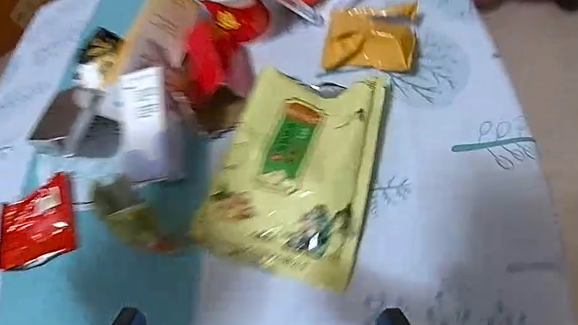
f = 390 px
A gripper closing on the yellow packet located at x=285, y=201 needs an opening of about 10 centimeters.
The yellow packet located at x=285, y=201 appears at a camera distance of 24 centimeters.
